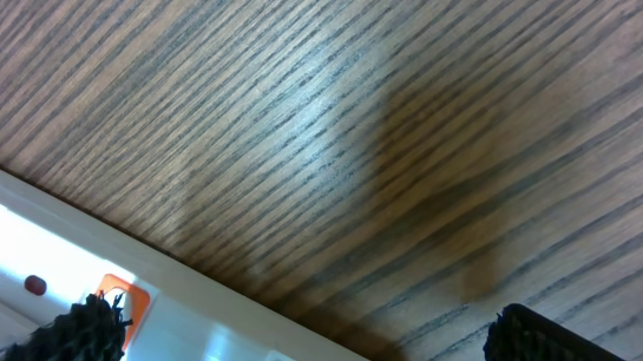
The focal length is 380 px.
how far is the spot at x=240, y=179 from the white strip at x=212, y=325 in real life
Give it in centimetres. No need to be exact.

about 4 centimetres

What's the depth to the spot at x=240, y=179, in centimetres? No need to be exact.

about 12 centimetres

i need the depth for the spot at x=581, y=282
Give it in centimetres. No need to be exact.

about 10 centimetres

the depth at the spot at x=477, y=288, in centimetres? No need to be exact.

about 11 centimetres

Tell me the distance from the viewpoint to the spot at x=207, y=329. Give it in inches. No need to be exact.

about 4 inches

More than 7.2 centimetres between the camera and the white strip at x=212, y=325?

yep

